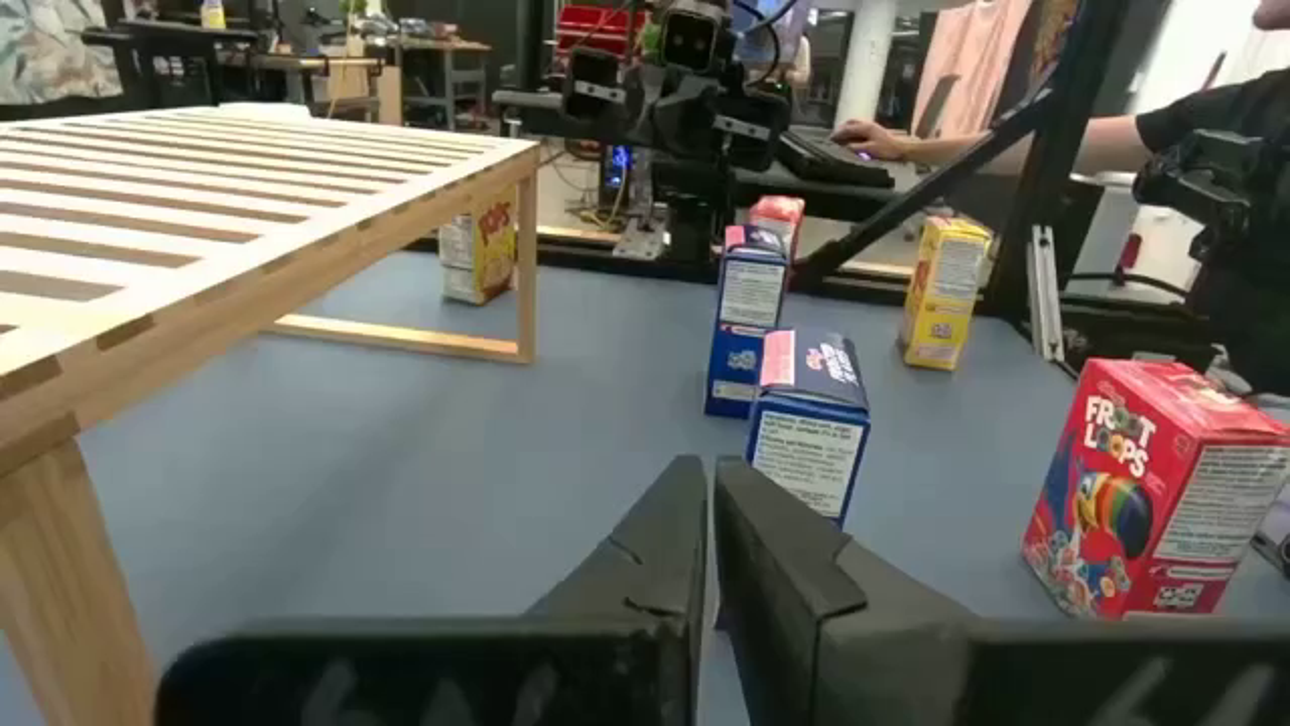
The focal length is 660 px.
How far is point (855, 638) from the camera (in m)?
0.051
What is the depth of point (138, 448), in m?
0.376
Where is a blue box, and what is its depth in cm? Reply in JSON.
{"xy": [754, 261], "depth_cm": 41.8}
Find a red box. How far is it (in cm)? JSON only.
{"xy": [1172, 462], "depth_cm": 26.0}
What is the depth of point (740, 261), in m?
0.419
